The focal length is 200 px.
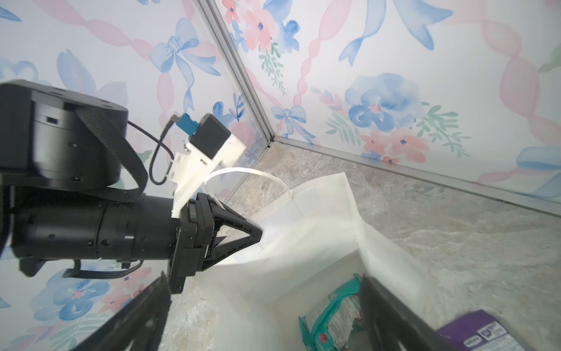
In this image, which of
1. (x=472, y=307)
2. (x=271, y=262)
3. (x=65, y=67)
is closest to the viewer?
(x=271, y=262)

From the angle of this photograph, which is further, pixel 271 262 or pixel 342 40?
pixel 342 40

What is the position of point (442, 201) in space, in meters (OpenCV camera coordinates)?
(0.363, 0.049, 0.402)

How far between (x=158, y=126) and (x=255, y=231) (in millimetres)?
426

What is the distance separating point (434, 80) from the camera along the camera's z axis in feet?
1.102

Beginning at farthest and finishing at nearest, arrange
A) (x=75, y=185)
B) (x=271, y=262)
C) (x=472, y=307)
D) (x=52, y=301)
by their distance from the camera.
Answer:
(x=52, y=301)
(x=472, y=307)
(x=271, y=262)
(x=75, y=185)

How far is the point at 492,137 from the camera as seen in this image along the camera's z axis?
34.3 centimetres

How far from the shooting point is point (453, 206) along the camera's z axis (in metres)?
0.390

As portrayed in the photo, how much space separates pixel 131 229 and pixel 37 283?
487 millimetres

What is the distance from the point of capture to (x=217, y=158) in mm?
186

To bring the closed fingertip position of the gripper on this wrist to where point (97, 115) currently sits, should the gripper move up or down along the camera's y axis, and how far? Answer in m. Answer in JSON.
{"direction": "up", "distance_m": 0.090}

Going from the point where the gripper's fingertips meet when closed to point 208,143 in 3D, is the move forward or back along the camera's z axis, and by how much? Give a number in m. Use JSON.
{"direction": "forward", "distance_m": 0.087}

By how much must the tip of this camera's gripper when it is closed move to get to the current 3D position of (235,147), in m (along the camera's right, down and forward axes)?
(-0.028, -0.076, 0.094)

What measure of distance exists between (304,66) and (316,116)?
0.138 m

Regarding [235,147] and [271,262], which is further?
[271,262]

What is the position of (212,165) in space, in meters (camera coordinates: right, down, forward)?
(-0.050, -0.009, 0.185)

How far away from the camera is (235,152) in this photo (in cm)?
18.9

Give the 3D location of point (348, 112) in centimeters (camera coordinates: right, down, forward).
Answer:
(20.9, -14.8, 49.3)

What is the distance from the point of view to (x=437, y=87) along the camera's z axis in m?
0.341

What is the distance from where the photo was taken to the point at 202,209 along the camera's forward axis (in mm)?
193

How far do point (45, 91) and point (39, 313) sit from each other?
1.931 feet

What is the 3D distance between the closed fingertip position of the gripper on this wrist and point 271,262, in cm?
20.2

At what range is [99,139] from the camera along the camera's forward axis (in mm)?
142

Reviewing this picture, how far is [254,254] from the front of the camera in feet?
0.866

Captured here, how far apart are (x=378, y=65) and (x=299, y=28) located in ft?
0.584

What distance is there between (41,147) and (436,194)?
58.3 cm
